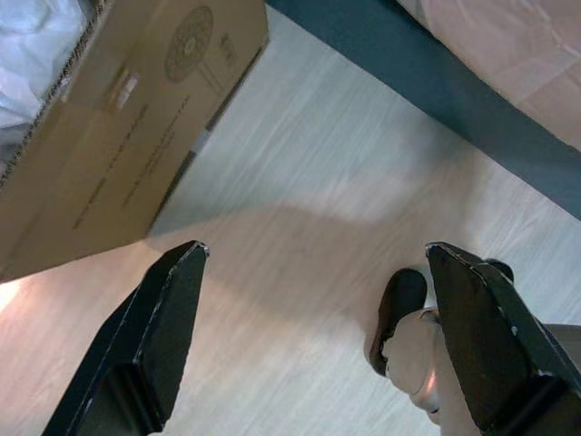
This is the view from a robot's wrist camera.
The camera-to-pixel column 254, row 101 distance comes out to 605mm.
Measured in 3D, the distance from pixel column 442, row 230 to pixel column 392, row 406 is 309mm.
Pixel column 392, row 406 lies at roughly 612mm from the camera.
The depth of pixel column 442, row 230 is 601mm.
